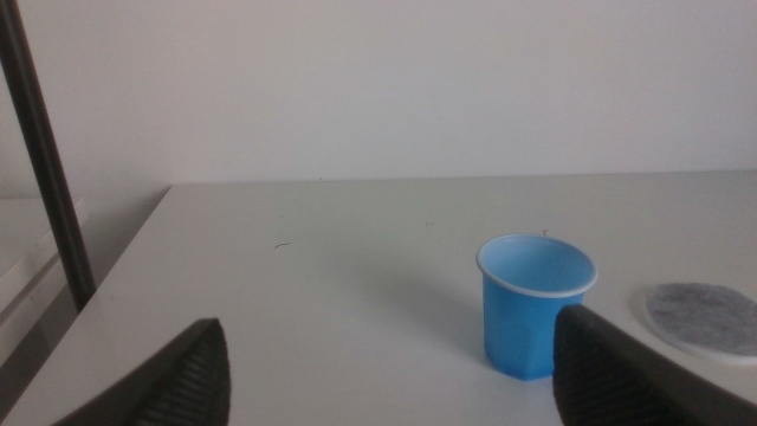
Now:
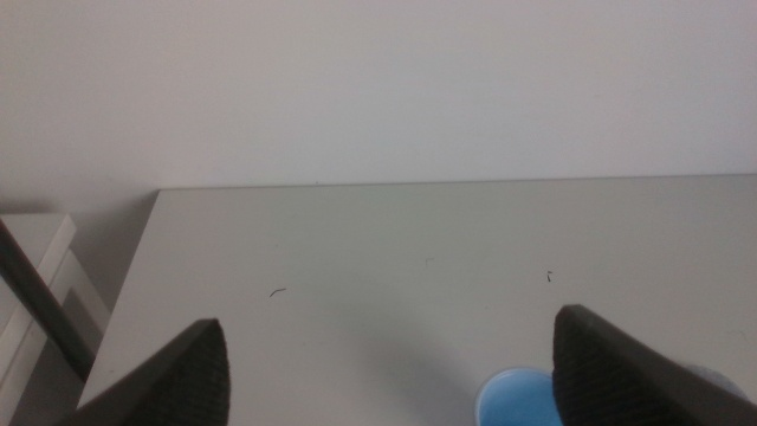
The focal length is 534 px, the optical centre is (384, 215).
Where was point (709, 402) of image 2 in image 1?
on the gripper
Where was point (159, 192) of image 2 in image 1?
[170, 187]
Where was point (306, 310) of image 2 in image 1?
[310, 256]
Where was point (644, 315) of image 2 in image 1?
[639, 255]
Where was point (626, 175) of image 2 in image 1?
[608, 173]
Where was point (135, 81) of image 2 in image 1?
[164, 69]
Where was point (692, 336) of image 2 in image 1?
[689, 268]
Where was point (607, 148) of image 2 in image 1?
[587, 143]
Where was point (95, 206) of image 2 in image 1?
[107, 205]
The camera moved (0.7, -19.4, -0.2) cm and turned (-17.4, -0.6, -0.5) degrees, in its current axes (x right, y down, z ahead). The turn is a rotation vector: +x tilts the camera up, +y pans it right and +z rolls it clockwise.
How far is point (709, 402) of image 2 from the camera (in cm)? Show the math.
In image 1: it moves with the camera, so can't triangulate
Depth ~ 7.6 cm
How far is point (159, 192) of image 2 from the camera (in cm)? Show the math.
In image 1: (170, 187)
Lens distortion: small
With the camera's turn undone = (170, 187) rotated by (17.4, 0.6, 0.5) degrees = (164, 15)
Disparity in y = 15 - 192 = -177 px
Pixels from centre = 15 - 215 = -200 px
Depth = (focal length * move down - pixels from centre * move ahead) / disparity = (534 * (-19.4) - (-200) * (-0.2)) / (-177) = (-10359.6 - 40) / (-177) = -10399.6 / (-177) = 58.8 cm
